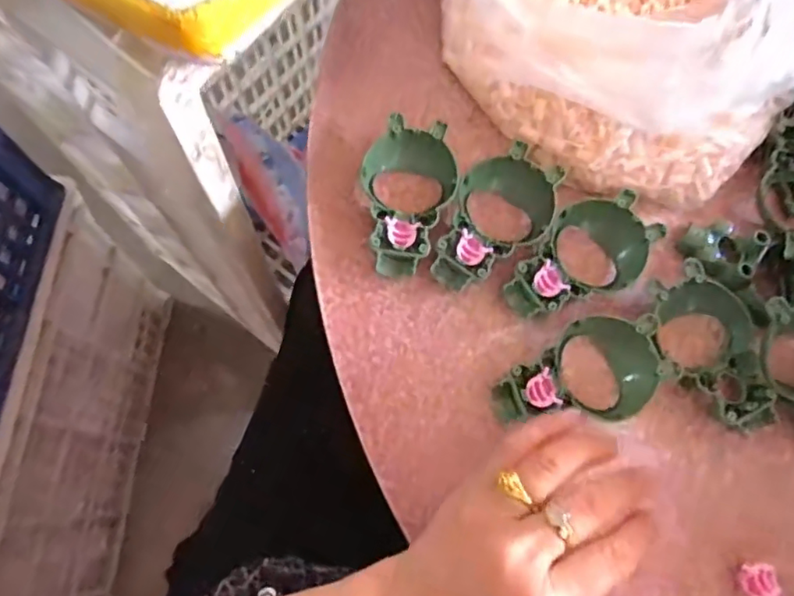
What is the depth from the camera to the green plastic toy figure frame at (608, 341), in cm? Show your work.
Edge pixels: (493, 387), (658, 384)
Actual span across the line of sight: about 9.6 cm
Span in the image = sqrt((658 - 493)^2 + (387 - 384)^2) = 165 px
Focal length: about 570 px
Distance from the camera = focal length * actual span / span in the image = 570 * 9.6 / 165 = 33.2 cm
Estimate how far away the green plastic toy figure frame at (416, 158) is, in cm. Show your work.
Edge pixels: (435, 121), (404, 276)
Actual span across the line of sight: about 9.9 cm
Span in the image = sqrt((435 - 404)^2 + (276 - 121)^2) = 158 px
Distance from the camera = focal length * actual span / span in the image = 570 * 9.9 / 158 = 35.7 cm
